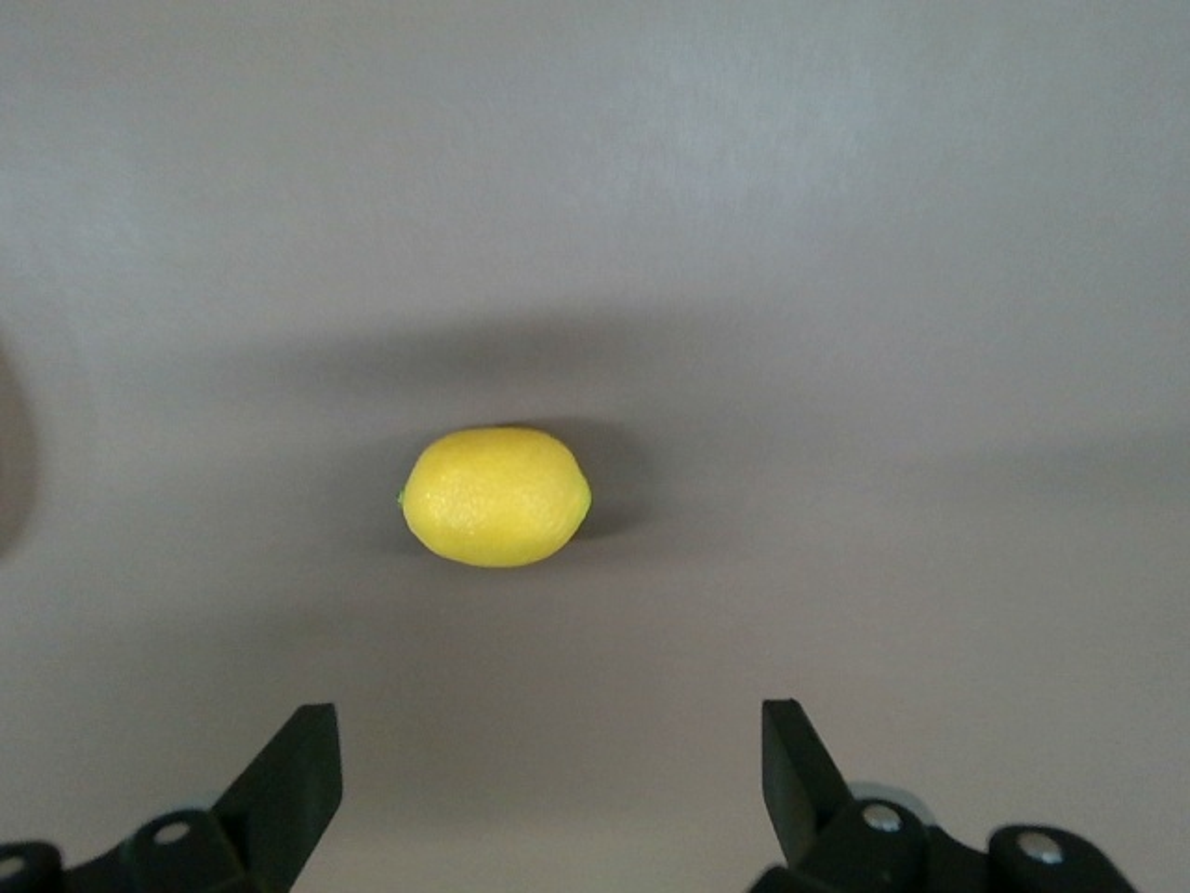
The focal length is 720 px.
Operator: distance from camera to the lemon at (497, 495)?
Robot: Somewhere near 31.1 cm.
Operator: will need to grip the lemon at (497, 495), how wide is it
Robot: 8.9 cm or so.
